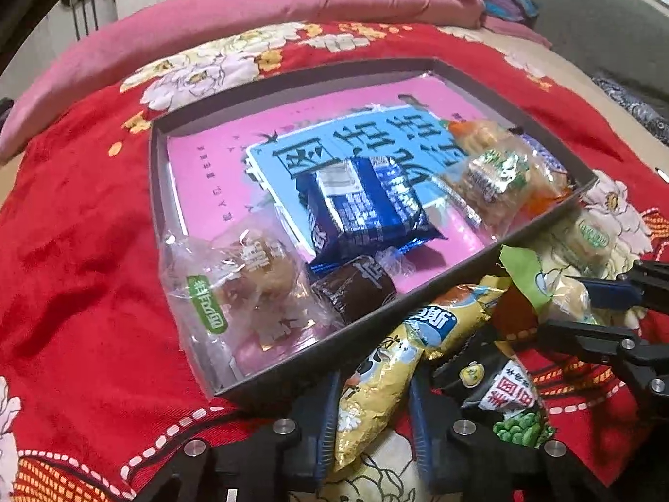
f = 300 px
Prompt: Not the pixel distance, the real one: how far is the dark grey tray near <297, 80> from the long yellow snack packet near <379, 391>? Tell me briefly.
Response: I'd say 26.4cm.

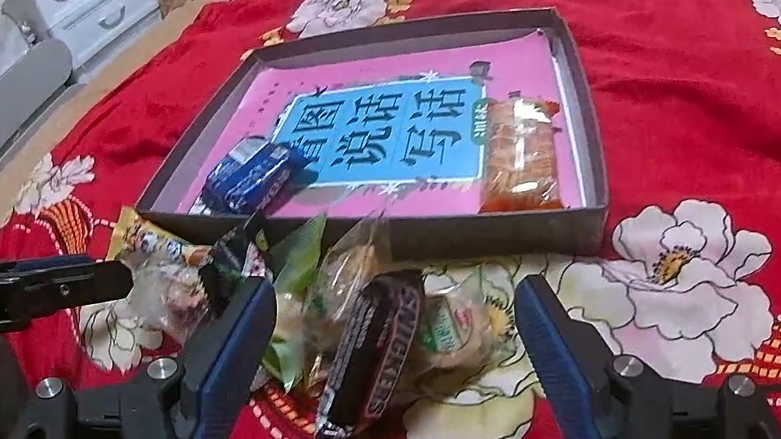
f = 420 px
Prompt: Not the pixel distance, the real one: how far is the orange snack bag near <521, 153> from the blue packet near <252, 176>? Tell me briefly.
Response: I'd say 16.9cm.

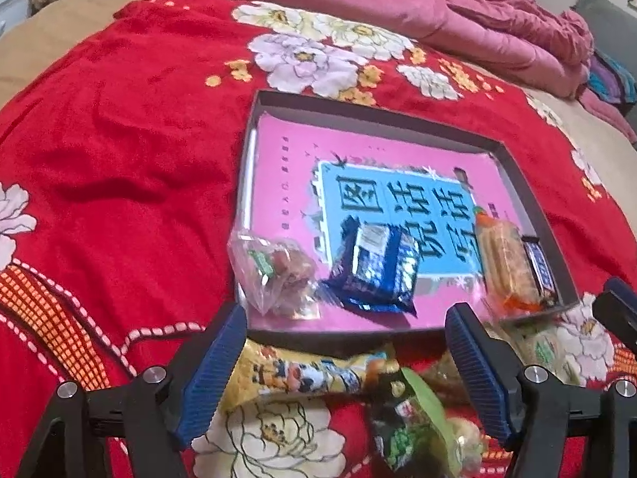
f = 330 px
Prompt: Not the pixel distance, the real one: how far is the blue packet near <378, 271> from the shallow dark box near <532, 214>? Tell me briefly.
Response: I'd say 22.4cm.

